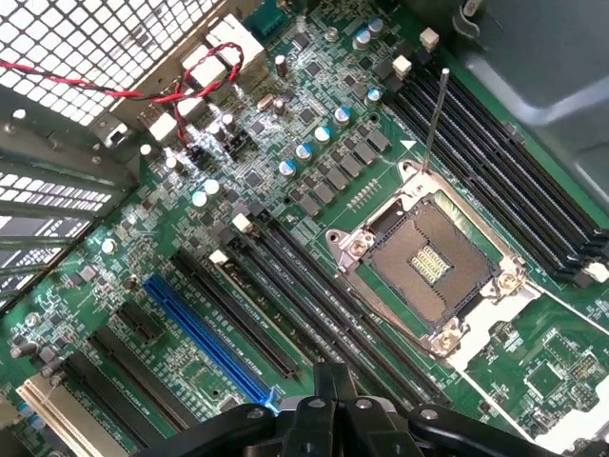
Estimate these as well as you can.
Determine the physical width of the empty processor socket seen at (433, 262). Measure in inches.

2.7 in or so.

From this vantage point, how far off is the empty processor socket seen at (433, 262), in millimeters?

I'd estimate 209 mm.

